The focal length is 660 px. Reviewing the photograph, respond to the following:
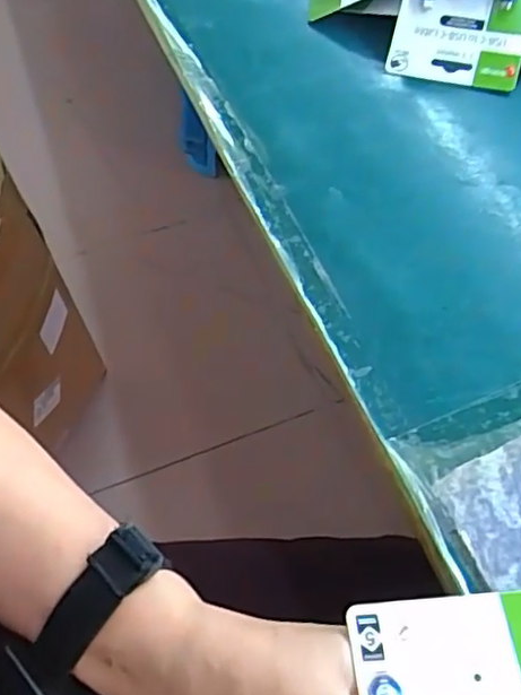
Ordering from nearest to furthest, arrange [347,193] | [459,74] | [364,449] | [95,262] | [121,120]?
[347,193] < [459,74] < [364,449] < [95,262] < [121,120]

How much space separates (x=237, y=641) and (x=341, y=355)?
0.546 feet

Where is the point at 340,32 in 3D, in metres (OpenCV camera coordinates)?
(0.068, -0.268, 0.540)

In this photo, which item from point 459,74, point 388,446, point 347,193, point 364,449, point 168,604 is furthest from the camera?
point 364,449

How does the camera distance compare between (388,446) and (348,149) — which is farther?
(348,149)

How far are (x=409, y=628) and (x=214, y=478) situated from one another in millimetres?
833

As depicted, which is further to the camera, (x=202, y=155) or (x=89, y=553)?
(x=202, y=155)

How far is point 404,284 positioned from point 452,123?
0.155 meters

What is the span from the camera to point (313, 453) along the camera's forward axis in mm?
1113

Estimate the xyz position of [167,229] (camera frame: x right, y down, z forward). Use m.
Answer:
(-0.193, -0.245, 1.345)

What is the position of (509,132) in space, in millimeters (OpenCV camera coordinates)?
(180, -156, 475)

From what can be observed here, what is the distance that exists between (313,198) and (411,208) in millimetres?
67

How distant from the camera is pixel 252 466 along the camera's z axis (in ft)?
3.658

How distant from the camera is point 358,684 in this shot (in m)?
0.279

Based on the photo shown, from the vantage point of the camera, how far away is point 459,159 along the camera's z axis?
465 millimetres

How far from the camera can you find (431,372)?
1.243ft

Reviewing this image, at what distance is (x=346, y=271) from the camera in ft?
1.368

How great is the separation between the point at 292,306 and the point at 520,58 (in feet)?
2.476

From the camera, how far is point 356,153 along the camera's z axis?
46.9cm

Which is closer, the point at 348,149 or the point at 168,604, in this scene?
the point at 168,604

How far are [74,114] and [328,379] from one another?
1013mm

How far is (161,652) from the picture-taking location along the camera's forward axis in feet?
0.904

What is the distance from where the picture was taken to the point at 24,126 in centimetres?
191.5
